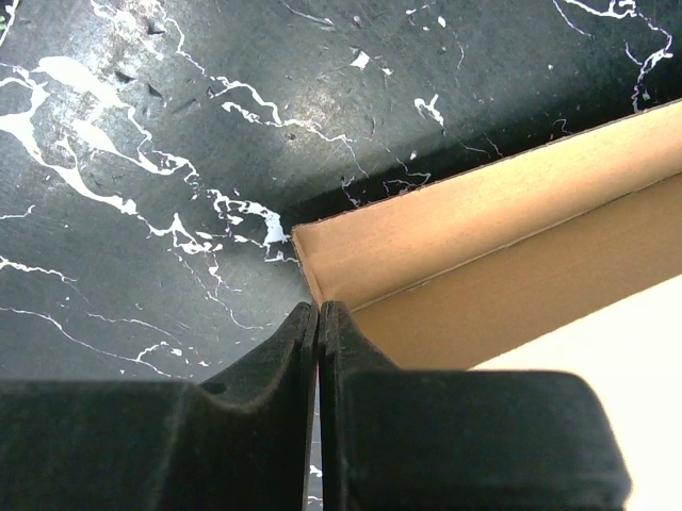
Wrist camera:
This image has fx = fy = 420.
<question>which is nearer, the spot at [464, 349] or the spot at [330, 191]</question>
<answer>The spot at [464, 349]</answer>
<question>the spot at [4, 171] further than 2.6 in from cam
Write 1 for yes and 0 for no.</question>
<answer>1</answer>
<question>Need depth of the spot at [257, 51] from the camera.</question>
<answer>About 6 in</answer>
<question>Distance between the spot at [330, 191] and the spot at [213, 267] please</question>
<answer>About 2 in</answer>
